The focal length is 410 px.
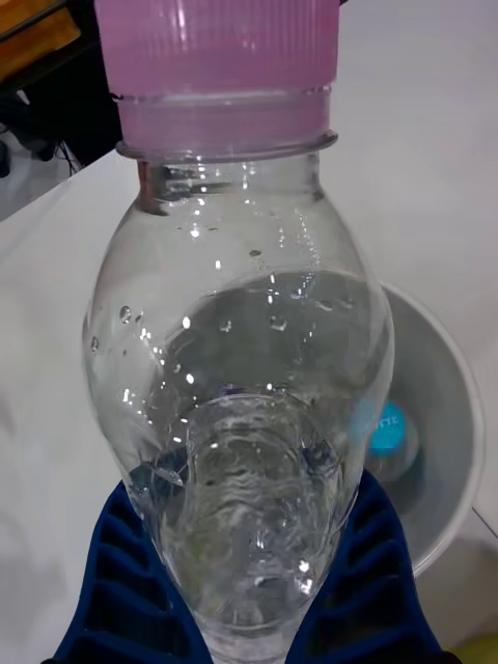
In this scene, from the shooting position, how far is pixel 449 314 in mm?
485

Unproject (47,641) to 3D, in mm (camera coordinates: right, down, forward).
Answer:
(-210, 326, 429)

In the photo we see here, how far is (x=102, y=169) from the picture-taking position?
2.267ft

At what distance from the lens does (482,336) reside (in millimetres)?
468

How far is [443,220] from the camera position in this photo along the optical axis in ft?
1.753

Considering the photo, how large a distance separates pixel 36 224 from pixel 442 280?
622 mm

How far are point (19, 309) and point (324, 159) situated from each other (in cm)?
51.0

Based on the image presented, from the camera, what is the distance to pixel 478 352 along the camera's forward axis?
463 mm

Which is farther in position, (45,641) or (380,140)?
(380,140)

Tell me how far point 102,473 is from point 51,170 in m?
1.815

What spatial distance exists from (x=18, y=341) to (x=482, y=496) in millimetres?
615

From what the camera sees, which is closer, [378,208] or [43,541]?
[43,541]

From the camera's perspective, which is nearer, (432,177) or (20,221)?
(432,177)

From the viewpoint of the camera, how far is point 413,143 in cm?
58.9

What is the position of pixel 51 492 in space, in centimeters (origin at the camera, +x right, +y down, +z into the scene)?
(-23.4, 19.1, 49.0)

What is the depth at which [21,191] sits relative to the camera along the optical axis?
6.097ft

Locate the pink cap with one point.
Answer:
(218, 47)

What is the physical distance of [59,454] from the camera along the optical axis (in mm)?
507

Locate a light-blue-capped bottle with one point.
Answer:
(389, 436)
